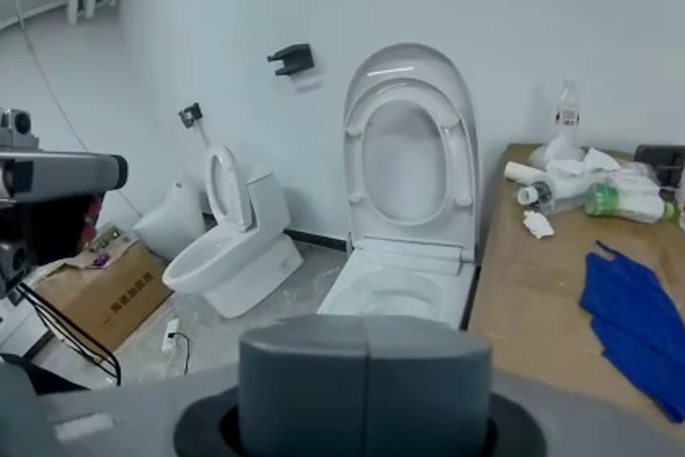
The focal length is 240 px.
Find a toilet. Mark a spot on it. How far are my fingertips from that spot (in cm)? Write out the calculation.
Where the fingertips would meet: at (338, 347), depth: about 10.7 cm
Toilet: at (410, 133), depth: about 62.8 cm
Forward = object depth - fingertip depth = 62.8 - 10.7 = 52.1 cm
Right of the fingertips: about 16.0 cm
Down from the fingertips: about -31.9 cm
Straight-line distance = sqrt(forward^2 + right^2 + down^2) = sqrt(52.1^2 + 16.0^2 + (-31.9)^2) = 63.2 cm
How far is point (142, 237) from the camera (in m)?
1.859
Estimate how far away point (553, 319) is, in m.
0.242
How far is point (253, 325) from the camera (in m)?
1.206
